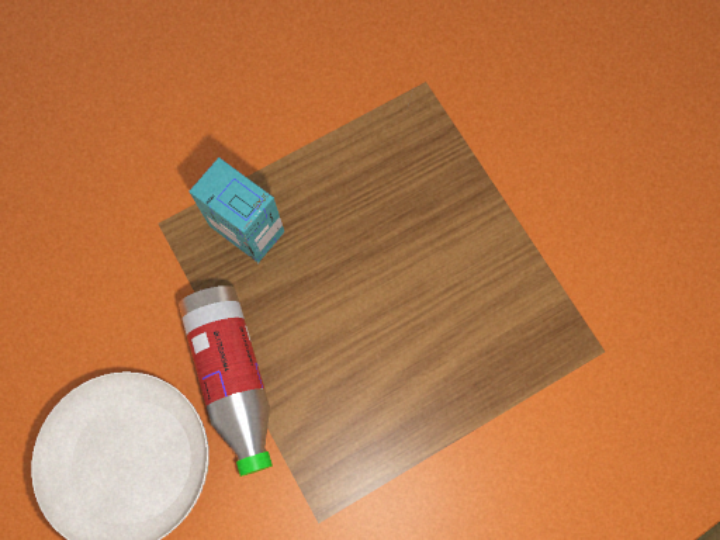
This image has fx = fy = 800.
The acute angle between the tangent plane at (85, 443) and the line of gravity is 89°.
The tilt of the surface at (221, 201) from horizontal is 1°.
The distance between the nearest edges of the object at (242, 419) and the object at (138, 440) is 6 mm.
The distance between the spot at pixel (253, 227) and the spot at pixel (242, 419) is 169 mm.
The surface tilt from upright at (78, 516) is 47°.
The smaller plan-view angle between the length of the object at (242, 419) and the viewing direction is 17°.
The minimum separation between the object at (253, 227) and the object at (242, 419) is 37 mm.
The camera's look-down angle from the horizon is 75°.
